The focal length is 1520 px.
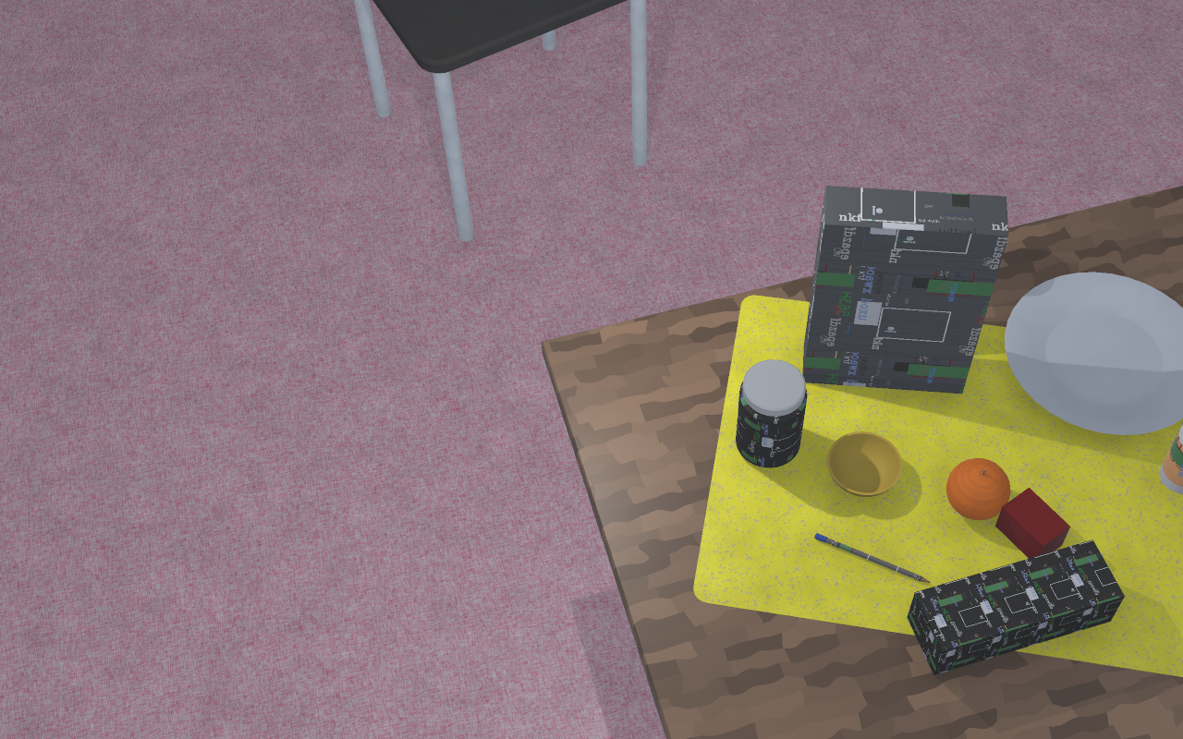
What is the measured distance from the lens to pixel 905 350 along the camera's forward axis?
1.786m

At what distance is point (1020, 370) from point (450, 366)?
1.160 meters

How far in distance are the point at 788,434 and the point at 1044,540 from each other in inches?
11.97

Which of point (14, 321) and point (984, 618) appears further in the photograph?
point (14, 321)

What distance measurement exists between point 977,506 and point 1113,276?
415 millimetres

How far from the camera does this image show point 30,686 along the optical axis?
93.60 inches

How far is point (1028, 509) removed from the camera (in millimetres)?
1698

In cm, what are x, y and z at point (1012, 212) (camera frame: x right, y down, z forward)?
(79.6, -29.6, 286.8)

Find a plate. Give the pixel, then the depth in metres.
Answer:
[1100,352], 1.869 metres

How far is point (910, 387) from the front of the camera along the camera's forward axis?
6.053 feet

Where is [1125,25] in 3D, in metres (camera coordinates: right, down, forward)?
(1.109, -0.715, 3.151)

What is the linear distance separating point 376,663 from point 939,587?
106.0cm

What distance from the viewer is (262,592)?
2459mm

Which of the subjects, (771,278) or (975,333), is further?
(771,278)

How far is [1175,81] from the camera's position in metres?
3.052

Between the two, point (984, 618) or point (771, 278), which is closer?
point (984, 618)

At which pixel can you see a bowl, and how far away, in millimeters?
[864,464], 1787 millimeters

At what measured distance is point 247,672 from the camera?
2.378m

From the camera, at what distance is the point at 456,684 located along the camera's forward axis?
2.355m
